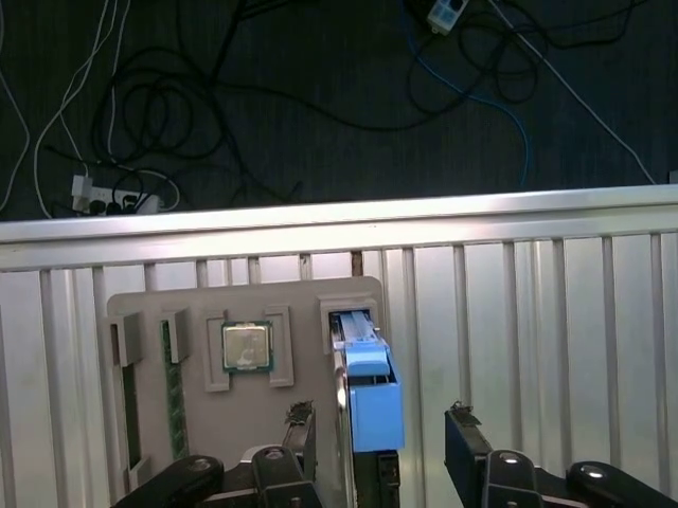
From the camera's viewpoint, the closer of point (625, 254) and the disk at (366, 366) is the disk at (366, 366).
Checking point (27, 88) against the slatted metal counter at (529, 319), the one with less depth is the slatted metal counter at (529, 319).
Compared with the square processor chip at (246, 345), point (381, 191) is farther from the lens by eighty-five centimetres.
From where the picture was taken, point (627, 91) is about one hundred seventeen centimetres away.
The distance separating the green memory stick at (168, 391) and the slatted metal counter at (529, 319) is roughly twenty-seven centimetres.
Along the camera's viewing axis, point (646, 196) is thirty-three centimetres out.
